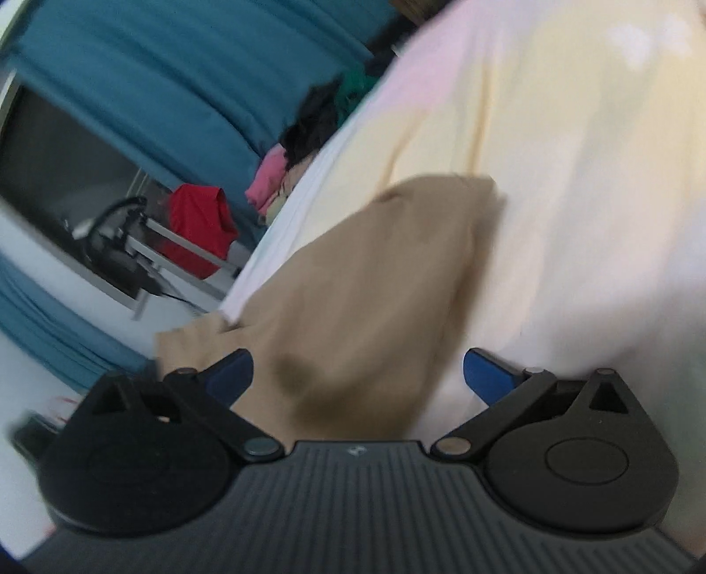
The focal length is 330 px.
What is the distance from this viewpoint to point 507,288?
12.2 cm

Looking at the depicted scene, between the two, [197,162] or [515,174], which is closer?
[515,174]

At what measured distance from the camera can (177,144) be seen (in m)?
1.13

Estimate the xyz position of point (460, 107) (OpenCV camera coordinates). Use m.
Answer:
(0.071, -0.117, 0.200)

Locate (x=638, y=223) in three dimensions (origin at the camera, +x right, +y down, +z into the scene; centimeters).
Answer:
(9.9, -1.8, 8.3)

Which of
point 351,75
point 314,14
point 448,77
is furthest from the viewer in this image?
point 314,14

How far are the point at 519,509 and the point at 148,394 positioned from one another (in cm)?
9.1

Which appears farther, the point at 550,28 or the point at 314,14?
the point at 314,14

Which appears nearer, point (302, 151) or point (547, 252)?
point (547, 252)

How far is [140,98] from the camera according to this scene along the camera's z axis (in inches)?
39.34

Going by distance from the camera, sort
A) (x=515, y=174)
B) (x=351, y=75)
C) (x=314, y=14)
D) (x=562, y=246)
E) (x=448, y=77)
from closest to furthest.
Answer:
(x=562, y=246)
(x=515, y=174)
(x=448, y=77)
(x=351, y=75)
(x=314, y=14)

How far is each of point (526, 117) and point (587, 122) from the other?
0.04 metres

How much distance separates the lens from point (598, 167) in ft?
0.35

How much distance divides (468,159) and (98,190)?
6.161ft

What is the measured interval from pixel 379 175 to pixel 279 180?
1.00 meters

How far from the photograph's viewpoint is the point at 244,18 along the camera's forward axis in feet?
3.32

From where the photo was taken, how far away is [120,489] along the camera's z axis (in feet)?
0.12

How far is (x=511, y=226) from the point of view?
0.13 m

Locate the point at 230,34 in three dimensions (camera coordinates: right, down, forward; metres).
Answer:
(-0.540, -1.011, 1.025)

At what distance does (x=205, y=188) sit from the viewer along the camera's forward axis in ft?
3.14

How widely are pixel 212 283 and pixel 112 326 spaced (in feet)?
3.23

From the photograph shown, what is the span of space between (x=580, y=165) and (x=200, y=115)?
139.2 cm

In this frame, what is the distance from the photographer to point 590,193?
105 millimetres
